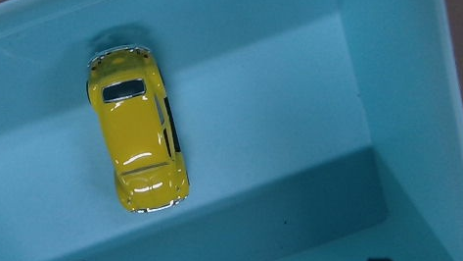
Prompt: Along its longest axis, how long is the car? Answer in millimetres.
Response: Probably 107 millimetres.

Prompt: Planning a pinch grasp on the car: how wide is it? Answer in millimetres.
Response: About 44 millimetres.

Prompt: camera to the car distance pls
Answer in millimetres.
Response: It's 265 millimetres away.

